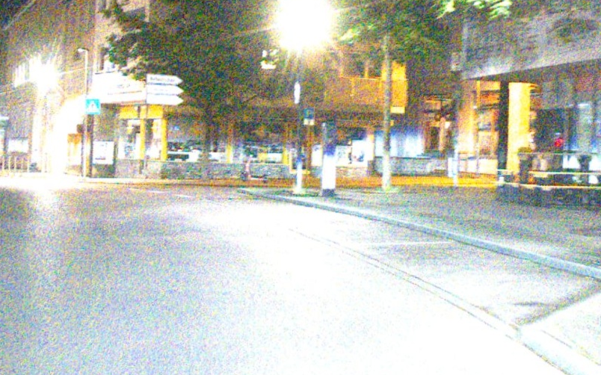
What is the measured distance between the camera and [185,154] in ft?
174

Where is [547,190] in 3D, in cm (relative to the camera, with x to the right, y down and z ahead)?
(538, 8, 2613)

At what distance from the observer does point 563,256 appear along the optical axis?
1462 centimetres

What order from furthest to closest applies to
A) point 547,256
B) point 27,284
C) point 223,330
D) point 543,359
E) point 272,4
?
1. point 272,4
2. point 547,256
3. point 27,284
4. point 223,330
5. point 543,359

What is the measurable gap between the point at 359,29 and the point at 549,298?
20.7m

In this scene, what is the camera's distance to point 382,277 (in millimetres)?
13564

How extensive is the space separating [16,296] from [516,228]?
9.87m

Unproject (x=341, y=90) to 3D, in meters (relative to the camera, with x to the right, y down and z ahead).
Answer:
(1.81, -4.10, 53.37)

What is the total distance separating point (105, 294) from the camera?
12128mm

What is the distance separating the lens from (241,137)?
5420 cm

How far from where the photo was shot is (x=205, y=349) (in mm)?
8975

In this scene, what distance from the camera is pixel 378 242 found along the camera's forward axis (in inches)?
720

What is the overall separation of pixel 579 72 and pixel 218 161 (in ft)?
96.2

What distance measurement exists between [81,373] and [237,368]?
1.03 m

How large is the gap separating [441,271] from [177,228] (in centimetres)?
760

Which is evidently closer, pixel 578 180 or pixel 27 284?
pixel 27 284

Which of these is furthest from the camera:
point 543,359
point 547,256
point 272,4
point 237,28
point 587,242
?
point 272,4

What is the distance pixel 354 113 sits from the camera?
5525 cm

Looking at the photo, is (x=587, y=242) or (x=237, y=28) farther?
(x=237, y=28)

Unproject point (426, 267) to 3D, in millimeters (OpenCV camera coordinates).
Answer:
(1517, 922, 14551)

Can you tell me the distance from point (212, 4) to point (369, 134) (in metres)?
12.8

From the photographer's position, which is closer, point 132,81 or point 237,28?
point 237,28

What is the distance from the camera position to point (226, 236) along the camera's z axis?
1934cm
